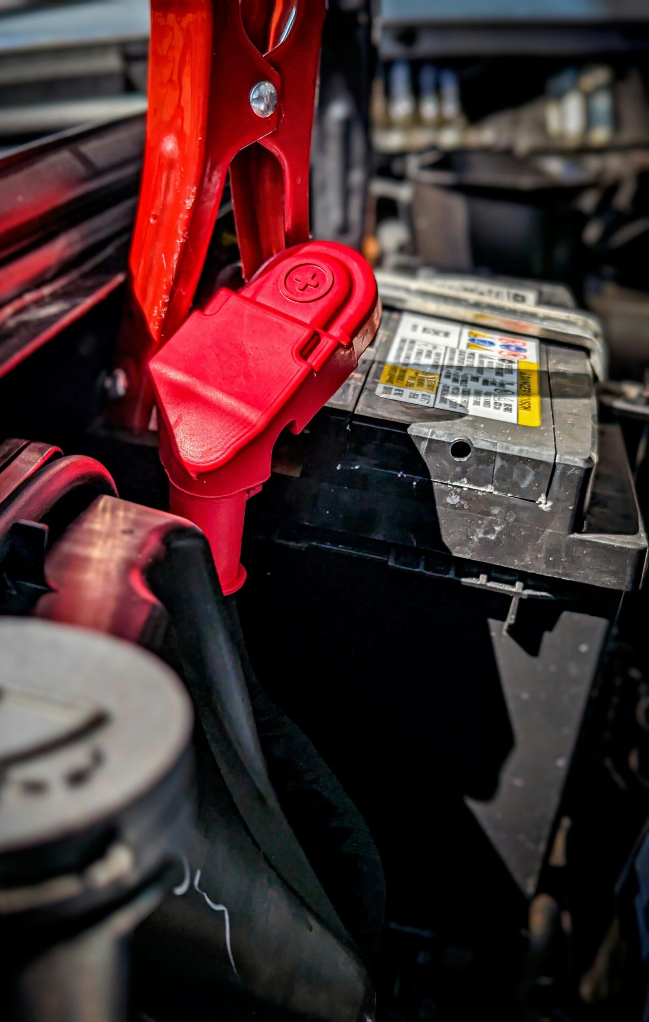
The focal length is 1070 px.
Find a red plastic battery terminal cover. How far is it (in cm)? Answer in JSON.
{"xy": [256, 382], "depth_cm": 32.3}
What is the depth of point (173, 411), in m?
0.327
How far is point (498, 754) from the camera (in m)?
0.407
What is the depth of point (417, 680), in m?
0.402
